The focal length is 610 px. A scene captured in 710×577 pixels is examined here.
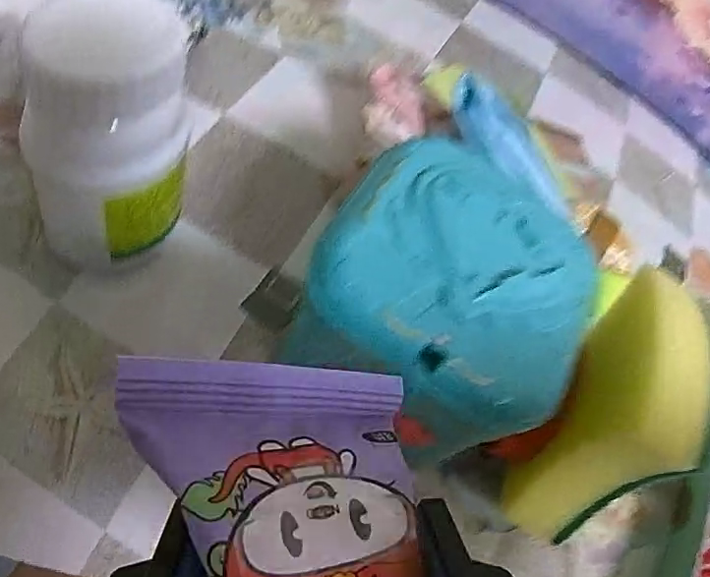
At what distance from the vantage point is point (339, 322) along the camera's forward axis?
15.6cm

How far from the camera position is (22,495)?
0.175 m

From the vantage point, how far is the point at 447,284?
161 millimetres

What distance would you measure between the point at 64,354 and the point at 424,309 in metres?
0.135

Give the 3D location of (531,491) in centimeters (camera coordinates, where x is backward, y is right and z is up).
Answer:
(-20.0, 6.4, -7.1)

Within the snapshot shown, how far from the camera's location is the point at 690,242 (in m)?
0.349

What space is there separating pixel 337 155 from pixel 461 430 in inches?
6.47

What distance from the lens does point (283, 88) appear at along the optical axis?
0.984 feet

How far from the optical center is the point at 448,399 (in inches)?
6.12

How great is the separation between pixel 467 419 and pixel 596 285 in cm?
6.5

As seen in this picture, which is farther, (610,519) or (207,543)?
(610,519)

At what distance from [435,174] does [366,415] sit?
0.283 feet

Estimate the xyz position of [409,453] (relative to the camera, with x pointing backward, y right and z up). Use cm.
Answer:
(-20.7, 2.0, -5.8)

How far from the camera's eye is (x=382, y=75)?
0.873 ft

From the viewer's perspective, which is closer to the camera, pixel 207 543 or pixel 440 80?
pixel 207 543

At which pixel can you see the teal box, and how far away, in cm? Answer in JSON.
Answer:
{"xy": [444, 285], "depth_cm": 16.1}

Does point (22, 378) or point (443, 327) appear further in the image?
point (22, 378)

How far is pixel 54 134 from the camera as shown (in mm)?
157

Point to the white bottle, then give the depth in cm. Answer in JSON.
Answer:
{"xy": [109, 146], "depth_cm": 16.4}
